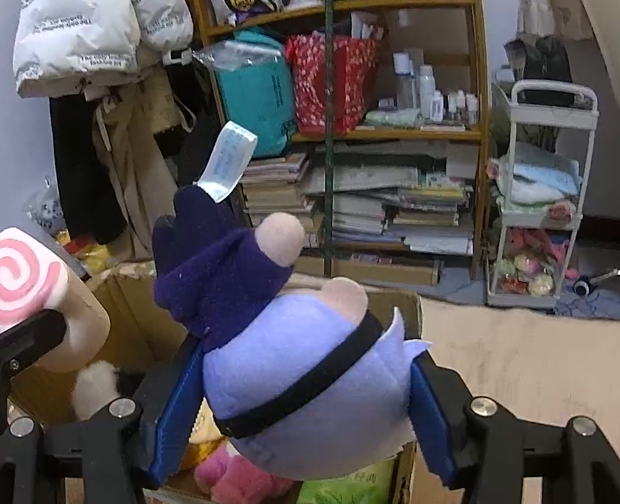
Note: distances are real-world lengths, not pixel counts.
Input: how far apart the spot at 353,334 and the spot at 528,296
Output: 908 mm.
Input: Camera distance of the spot at 490,234?
Output: 930 mm.
Input: is the spot at 187,72 further away than 680 mm from cam
(yes/no)
Output: Yes.
Input: What's the distance to the spot at 353,334 from the camera position?
Output: 87 mm.
Input: Find the distance between the spot at 266,288 and the camera.
Output: 92 mm.
